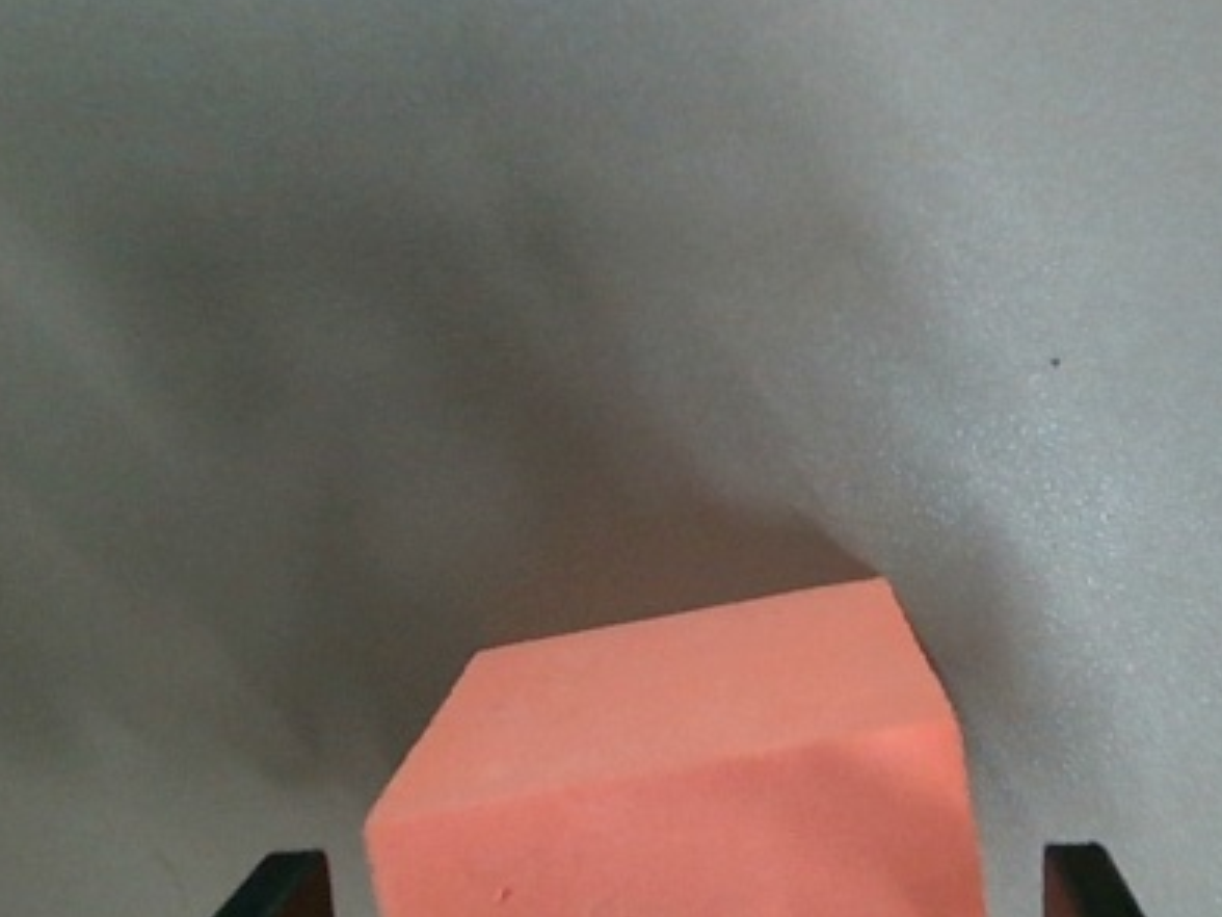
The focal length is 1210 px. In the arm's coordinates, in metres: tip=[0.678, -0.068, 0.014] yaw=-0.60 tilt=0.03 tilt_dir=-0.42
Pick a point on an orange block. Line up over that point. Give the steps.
Orange block: at (678, 843)
Spot straight below the gripper: (692, 868)
Error right in the image ≈ 0.000 m
Error up in the image ≈ 0.024 m
Image right, in the arm's axes = (cos(yaw), sin(yaw)) = (cos(-0.60), sin(-0.60)) = (0.825, -0.565)
Image up, in the arm's axes = (-sin(yaw), cos(yaw)) = (0.565, 0.825)
Move = error right * image right + error up * image up = 0.000 * (0.825, -0.565) + 0.024 * (0.565, 0.825) = (0.014, 0.020) m
Goal = tip + move = (0.678, -0.068) + (0.014, 0.020) = (0.692, -0.048) m
Distance to move = sqrt(0.014^2 + 0.020^2) = 0.024 m
Lined up to begin with (within 0.02 m)? 0.024 >= 0.02, so no
